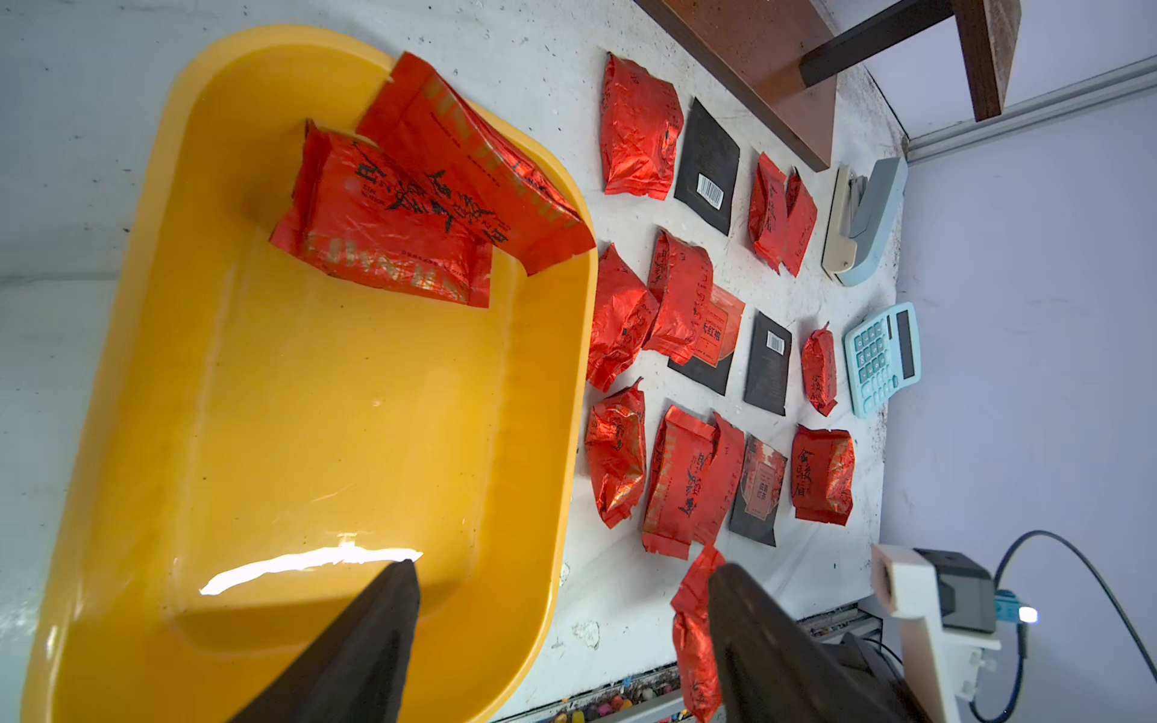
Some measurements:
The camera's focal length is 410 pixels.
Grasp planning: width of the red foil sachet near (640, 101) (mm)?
Approximately 57 mm.
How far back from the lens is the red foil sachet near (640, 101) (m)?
Approximately 0.28 m.
